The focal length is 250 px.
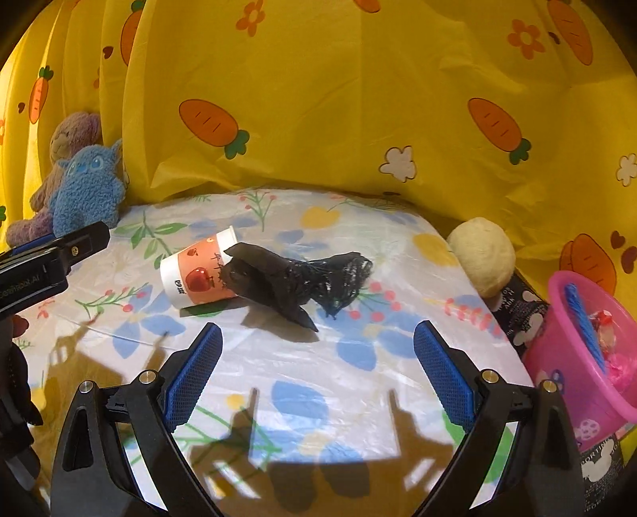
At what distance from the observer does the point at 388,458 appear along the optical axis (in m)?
0.120

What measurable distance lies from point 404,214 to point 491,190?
0.228 metres

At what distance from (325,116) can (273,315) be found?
0.282 meters

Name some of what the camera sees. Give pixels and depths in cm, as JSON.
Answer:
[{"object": "black bag", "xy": [294, 278], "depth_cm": 21.6}]

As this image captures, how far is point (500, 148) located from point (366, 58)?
0.324 metres

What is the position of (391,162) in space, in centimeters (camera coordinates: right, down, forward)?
(11.3, -14.7, 33.8)

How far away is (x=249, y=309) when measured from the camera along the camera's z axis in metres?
0.230

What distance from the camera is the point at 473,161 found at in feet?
1.252

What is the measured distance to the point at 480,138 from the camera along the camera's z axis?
0.355 meters

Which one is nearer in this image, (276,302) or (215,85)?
(276,302)

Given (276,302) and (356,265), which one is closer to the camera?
(276,302)

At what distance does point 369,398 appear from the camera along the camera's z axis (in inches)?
6.33

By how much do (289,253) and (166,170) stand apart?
0.296 meters

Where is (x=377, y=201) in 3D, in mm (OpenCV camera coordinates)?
(106, -103, 412)

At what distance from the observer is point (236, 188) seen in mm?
454

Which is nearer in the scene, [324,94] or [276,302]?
[276,302]

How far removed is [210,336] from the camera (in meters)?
0.098

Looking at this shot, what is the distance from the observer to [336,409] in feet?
0.501
